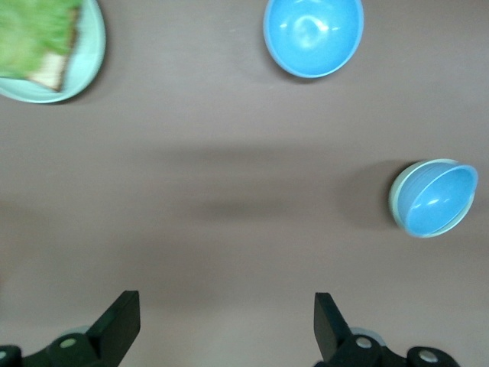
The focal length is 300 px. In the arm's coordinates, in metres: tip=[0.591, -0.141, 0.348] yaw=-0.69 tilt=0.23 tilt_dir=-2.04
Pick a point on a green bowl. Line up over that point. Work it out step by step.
Green bowl: pixel (396, 202)
Going straight down, the gripper lands at: (229, 159)
Gap right in the picture ≈ 0.271 m
Gap up in the picture ≈ -0.069 m
Picture right, in the arm's axes = (cos(yaw), sin(yaw)) = (cos(-0.69), sin(-0.69)) = (0.771, -0.637)
Picture up, in the arm's axes = (-sin(yaw), cos(yaw)) = (0.637, 0.771)
Move = gap right × picture right + gap up × picture up = 0.271 × (0.771, -0.637) + (-0.069) × (0.637, 0.771) = (0.165, -0.226) m
Goal = tip + move = (0.591, -0.141) + (0.165, -0.226) = (0.756, -0.367) m
Length of the move = √(0.165² + (-0.226)²) = 0.280 m
Lined up before the move (within 0.02 m)? 0.280 ≥ 0.02, so no
